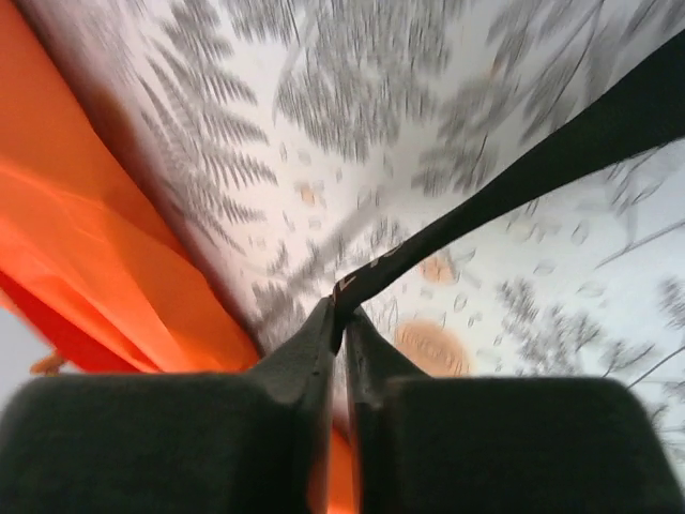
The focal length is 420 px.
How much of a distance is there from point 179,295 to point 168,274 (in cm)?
1.4

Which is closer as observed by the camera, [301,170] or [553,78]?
[553,78]

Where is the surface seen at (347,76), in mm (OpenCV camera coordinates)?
(1, -62, 145)

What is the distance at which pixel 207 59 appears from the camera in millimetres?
183

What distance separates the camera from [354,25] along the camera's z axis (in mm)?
133

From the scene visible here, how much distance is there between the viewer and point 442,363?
19.9 centimetres

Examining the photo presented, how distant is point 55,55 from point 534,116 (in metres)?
0.296

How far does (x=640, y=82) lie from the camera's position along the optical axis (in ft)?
0.320

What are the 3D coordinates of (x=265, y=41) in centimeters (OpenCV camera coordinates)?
(-3.0, -8.1, 15.8)

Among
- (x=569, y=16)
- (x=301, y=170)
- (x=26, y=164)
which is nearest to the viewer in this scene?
(x=569, y=16)

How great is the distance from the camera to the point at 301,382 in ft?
0.253

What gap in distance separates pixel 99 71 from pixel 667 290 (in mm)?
293

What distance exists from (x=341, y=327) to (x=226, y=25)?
129 mm

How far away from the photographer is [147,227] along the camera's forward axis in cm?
26.2

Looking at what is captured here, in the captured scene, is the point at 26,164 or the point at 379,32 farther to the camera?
the point at 26,164

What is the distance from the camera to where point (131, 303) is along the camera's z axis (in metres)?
0.239

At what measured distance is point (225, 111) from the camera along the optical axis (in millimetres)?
195

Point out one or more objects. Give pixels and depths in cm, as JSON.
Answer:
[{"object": "ribbon", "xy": [502, 192], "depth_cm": 13.3}, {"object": "paper", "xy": [96, 280], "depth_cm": 23.2}]
